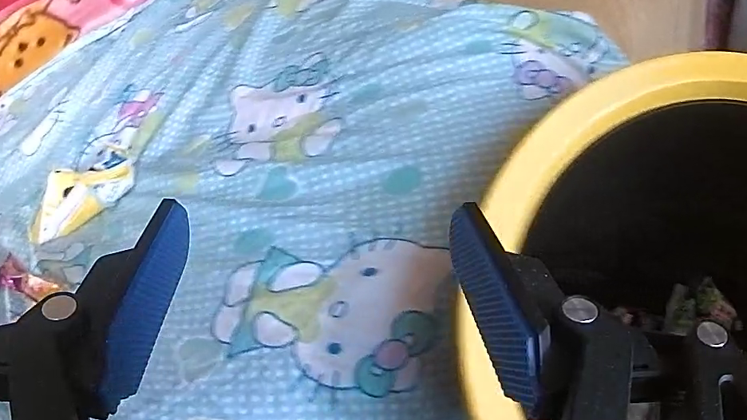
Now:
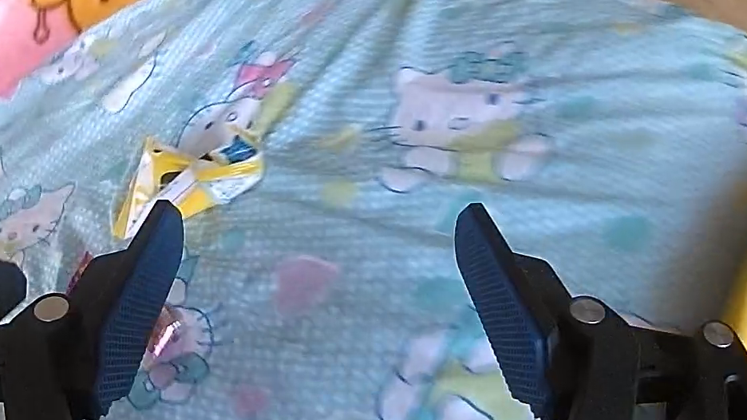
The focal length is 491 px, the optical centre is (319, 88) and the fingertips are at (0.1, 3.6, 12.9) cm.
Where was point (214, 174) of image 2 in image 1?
[94, 179]
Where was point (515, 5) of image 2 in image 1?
[328, 23]
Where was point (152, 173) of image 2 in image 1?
[55, 191]
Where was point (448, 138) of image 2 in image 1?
[271, 134]
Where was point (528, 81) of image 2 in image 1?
[330, 80]
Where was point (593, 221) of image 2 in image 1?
[371, 175]
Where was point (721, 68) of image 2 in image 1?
[499, 41]
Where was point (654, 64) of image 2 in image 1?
[432, 49]
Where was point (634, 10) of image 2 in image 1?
[424, 10]
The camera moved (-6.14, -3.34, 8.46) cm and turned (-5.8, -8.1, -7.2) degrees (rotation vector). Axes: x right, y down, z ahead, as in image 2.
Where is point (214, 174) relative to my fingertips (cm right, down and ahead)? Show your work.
Same point in image 1: (94, 179)
Lens distortion: too large to triangulate
Depth by eye ≈ 27.8 cm
Right of the camera ≈ -6.1 cm
Down from the camera ≈ 5.0 cm
From the fingertips = (right, down, depth) − fingertips = (-6.1, 5.0, 27.8) − (0.1, 3.6, 12.9) = (-6.2, 1.4, 14.9) cm
Between the fingers? no
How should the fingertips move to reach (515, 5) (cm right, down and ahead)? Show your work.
Same point in image 1: (328, 23)
Lens distortion: too large to triangulate
Depth by eye ≈ 31.8 cm
Right of the camera ≈ 13.6 cm
Down from the camera ≈ -5.8 cm
From the fingertips = (right, down, depth) − fingertips = (13.6, -5.8, 31.8) − (0.1, 3.6, 12.9) = (13.5, -9.4, 18.9) cm
Between the fingers? no
